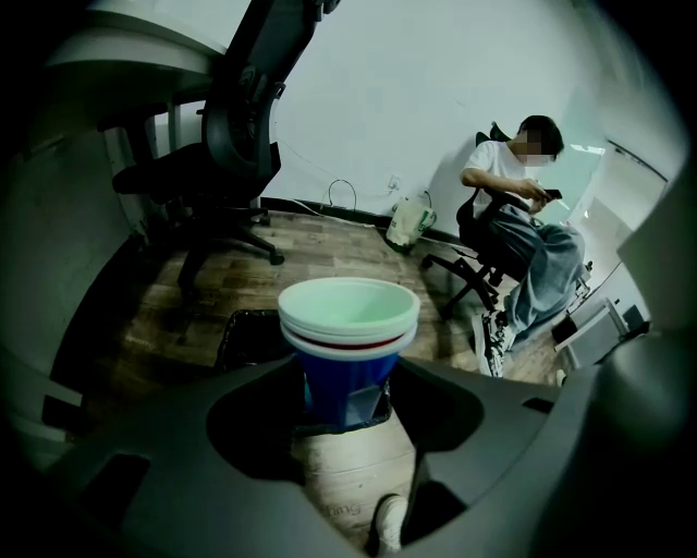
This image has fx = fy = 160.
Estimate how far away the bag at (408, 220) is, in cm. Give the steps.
True span: about 34.5 cm
Endpoints: (387, 244), (423, 204)
Span in pixels = sqrt((423 - 387)^2 + (244 - 204)^2) = 54 px
Distance from the camera = focal length * true span / span in pixels = 160 * 34.5 / 54 = 102.2 cm
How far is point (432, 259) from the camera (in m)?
1.011
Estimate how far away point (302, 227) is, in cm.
99.1
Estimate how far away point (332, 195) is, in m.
1.049
